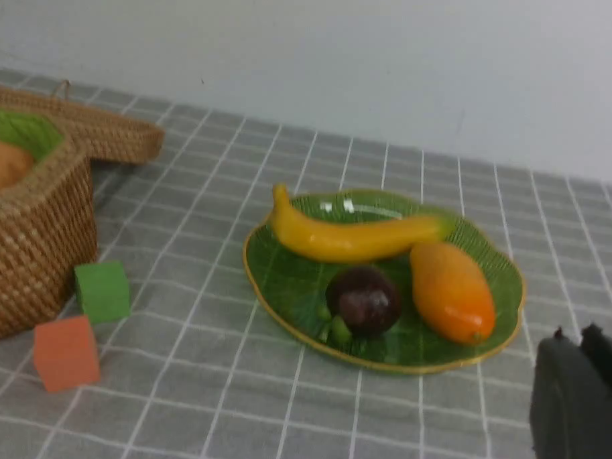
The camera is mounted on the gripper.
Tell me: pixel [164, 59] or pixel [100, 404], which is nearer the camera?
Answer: Pixel [100, 404]
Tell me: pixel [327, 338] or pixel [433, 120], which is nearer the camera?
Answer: Pixel [327, 338]
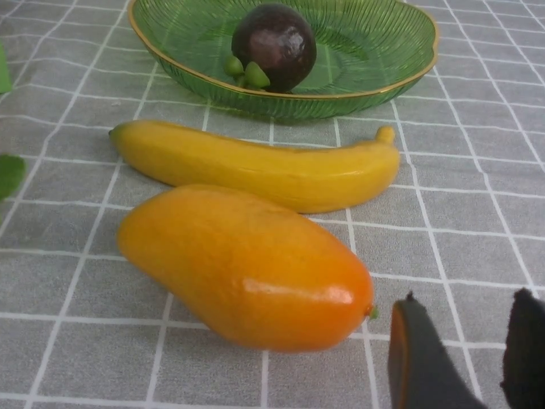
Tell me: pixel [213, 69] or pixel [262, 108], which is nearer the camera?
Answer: Pixel [262, 108]
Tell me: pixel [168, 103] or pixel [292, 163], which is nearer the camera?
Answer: Pixel [292, 163]
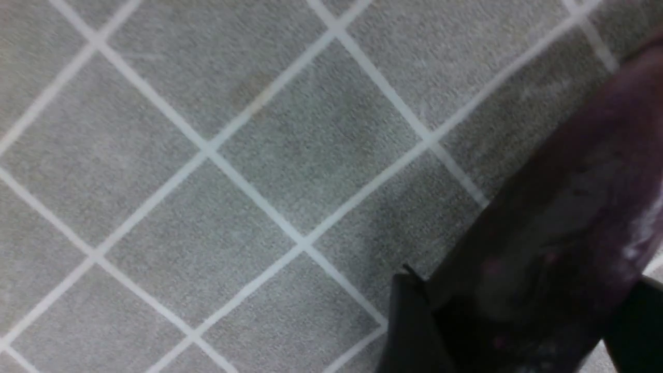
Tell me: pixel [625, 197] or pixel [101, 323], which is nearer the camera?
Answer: Pixel [625, 197]
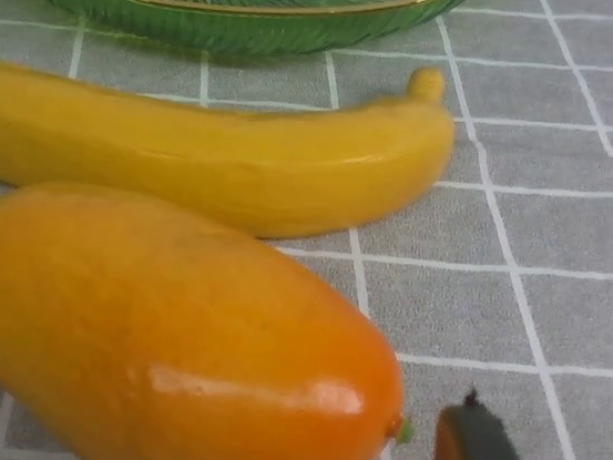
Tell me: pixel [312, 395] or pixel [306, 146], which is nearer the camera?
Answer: Pixel [312, 395]
